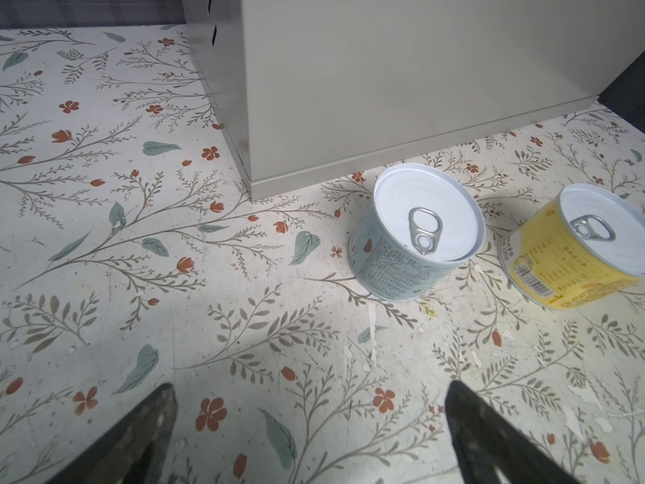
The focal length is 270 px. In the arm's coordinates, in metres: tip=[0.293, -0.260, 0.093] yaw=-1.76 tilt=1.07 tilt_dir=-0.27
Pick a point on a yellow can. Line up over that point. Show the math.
Yellow can: at (587, 247)
Going straight down, the gripper lands at: (288, 416)
Offset right in the picture ≈ 0.189 m
Offset up in the picture ≈ 0.085 m
Picture right, in the arm's axes = (cos(yaw), sin(yaw)) = (cos(-1.76), sin(-1.76)) = (-0.188, -0.982)
Picture up, in the arm's axes = (-sin(yaw), cos(yaw)) = (0.982, -0.188)
Move = offset right × picture right + offset up × picture up = 0.189 × (-0.188, -0.982) + 0.085 × (0.982, -0.188) = (0.048, -0.202) m
New position = tip + move = (0.293, -0.260) + (0.048, -0.202) = (0.341, -0.462) m
Distance to move = √(0.048² + (-0.202)²) = 0.208 m
Lined up to begin with (within 0.02 m)? 0.208 ≥ 0.02, so no
